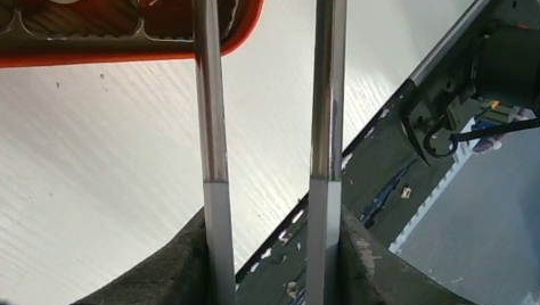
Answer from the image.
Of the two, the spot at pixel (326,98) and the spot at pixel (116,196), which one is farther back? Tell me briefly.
The spot at pixel (116,196) is further.
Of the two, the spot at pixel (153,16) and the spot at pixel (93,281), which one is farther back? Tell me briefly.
The spot at pixel (93,281) is further.
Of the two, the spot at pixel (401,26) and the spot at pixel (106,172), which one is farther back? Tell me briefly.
The spot at pixel (401,26) is further.
